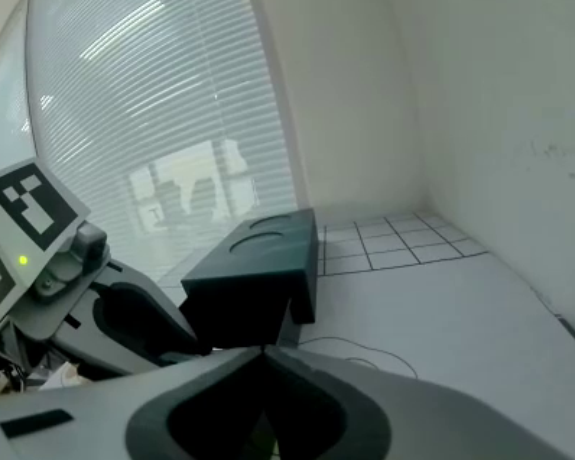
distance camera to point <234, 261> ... 25.6 centimeters
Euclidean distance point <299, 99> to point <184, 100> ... 29.5 centimeters
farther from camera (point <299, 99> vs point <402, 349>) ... Point <299, 99>
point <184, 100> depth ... 48.0 centimeters
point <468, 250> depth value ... 26.7 centimeters
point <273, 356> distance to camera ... 9.0 centimeters
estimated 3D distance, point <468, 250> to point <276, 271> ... 27.6 centimeters
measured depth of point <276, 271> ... 20.8 centimeters
